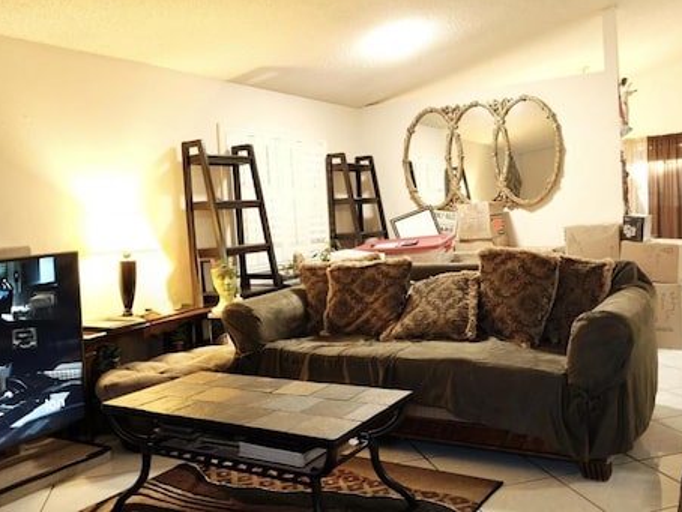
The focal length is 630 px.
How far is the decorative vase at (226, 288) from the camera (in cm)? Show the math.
Edges: (218, 264), (222, 312)
True size ~ 29.3 cm
Size in pixels = sqrt((222 - 218)**2 + (312 - 264)**2) = 48 px
Distance from the camera = focal length * true size / size in pixels = 630 * 29.3 / 48 = 384.6 cm
